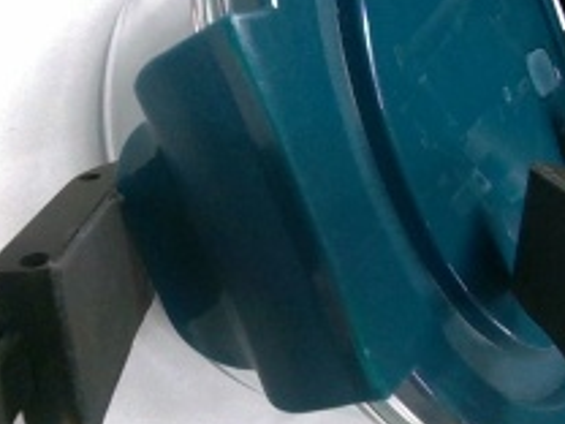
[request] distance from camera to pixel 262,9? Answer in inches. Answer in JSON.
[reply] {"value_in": 2.7}
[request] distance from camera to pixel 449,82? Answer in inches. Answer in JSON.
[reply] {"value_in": 3.7}
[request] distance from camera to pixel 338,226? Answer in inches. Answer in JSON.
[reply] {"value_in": 2.7}
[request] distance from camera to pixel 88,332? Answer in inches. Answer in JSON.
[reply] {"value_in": 2.9}
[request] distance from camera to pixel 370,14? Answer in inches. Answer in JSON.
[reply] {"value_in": 3.2}
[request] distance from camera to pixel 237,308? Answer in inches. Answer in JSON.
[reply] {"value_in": 2.9}
